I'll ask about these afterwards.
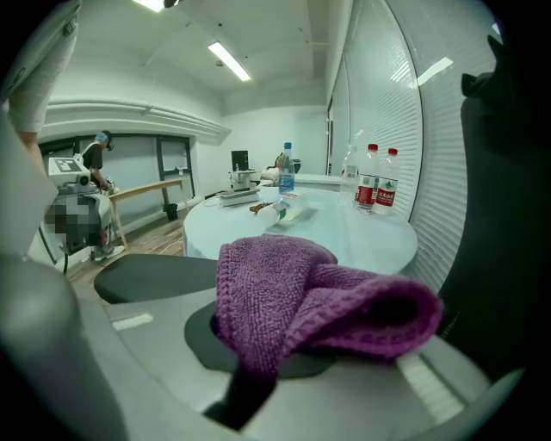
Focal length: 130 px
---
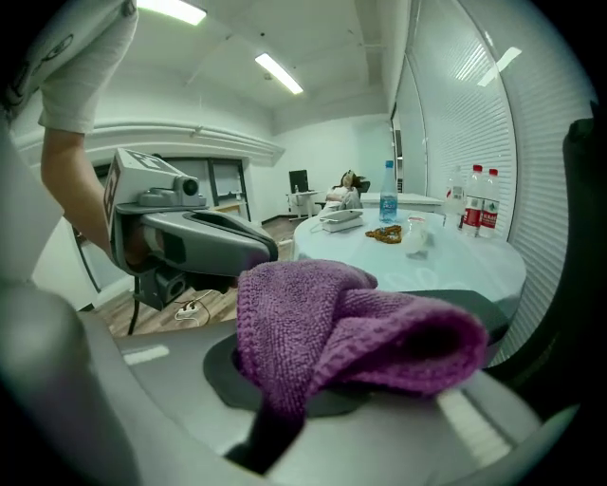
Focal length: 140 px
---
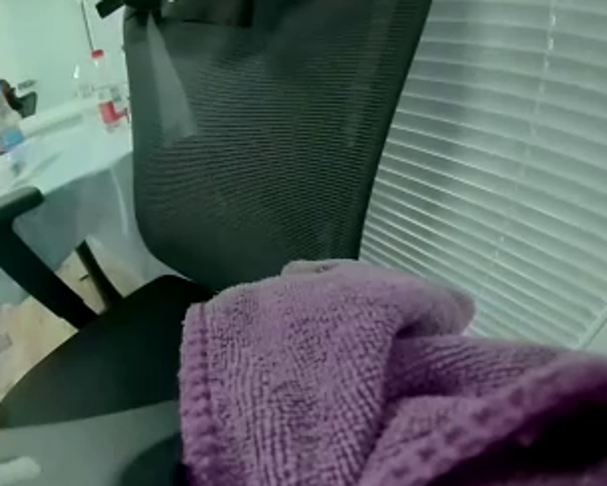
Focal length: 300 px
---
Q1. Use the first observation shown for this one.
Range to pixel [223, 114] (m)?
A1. 3.28

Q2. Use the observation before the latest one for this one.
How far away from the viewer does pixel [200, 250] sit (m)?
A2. 0.08

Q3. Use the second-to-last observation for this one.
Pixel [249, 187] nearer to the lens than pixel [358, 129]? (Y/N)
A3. N.

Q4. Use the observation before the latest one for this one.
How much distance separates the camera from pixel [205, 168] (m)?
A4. 2.64

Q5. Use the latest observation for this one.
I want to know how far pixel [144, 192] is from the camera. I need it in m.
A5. 0.50

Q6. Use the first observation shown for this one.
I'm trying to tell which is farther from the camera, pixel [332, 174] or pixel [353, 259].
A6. pixel [332, 174]

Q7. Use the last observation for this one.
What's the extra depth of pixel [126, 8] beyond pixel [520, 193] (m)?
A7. 0.11

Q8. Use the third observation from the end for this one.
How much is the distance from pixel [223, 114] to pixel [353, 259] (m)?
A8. 4.76

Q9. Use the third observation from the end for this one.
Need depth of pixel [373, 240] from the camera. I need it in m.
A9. 0.23

